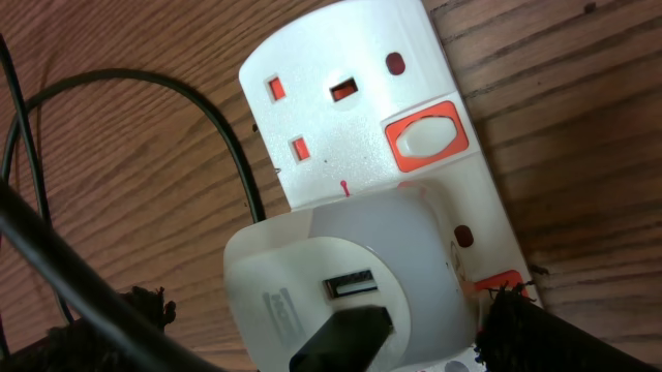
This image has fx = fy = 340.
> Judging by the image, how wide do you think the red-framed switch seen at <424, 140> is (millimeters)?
15 mm
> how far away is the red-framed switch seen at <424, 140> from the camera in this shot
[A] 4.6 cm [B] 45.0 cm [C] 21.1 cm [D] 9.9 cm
D
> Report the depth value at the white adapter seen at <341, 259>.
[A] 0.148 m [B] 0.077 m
B
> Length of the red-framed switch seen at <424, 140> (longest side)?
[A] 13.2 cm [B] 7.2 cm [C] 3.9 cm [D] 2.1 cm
D
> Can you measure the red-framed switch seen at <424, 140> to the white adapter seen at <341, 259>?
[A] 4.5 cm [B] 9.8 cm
A
